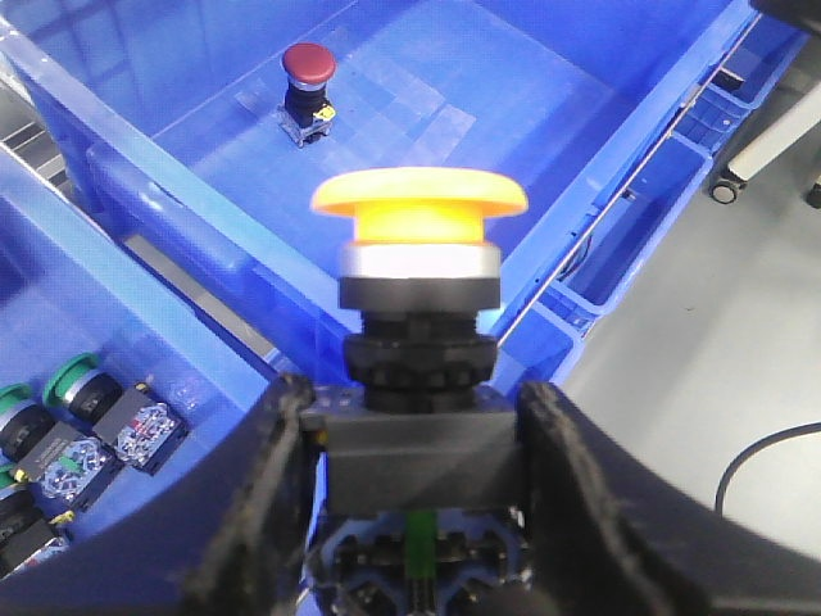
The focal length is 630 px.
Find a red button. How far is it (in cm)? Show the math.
Pixel: (309, 63)
Edge pixels: (282, 63), (335, 63)
Size in the image = 335 - 282 = 53 px
Physical size ≈ 3.8 cm
Distance from the camera = focal length × physical size / size in the image = 630 × 3.8 / 53 = 45.2 cm
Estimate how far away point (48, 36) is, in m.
0.364
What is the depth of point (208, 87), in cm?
50.0
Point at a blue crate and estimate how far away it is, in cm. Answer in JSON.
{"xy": [545, 93], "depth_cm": 59.2}
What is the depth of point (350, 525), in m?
0.089
